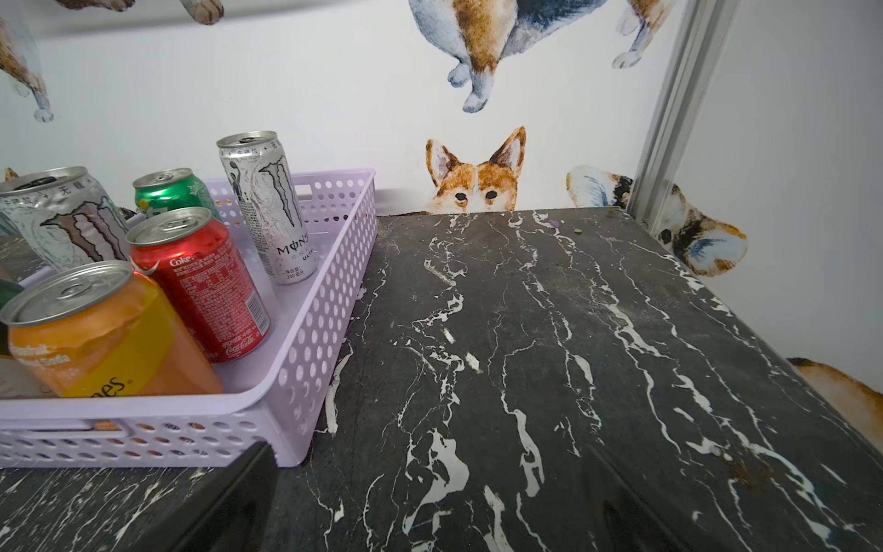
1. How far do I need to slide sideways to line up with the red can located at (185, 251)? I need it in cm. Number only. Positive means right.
-17.3
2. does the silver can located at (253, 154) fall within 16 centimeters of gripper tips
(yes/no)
No
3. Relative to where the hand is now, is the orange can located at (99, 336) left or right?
left
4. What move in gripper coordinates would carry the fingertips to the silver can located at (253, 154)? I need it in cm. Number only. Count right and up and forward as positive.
[-16.3, 5.8, 23.8]
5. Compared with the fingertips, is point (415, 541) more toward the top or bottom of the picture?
Bottom
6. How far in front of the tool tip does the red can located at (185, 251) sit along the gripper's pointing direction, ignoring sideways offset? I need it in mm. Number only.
139
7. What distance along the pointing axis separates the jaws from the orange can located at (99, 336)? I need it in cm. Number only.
6.9
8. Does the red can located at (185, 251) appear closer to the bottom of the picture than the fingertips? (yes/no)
No
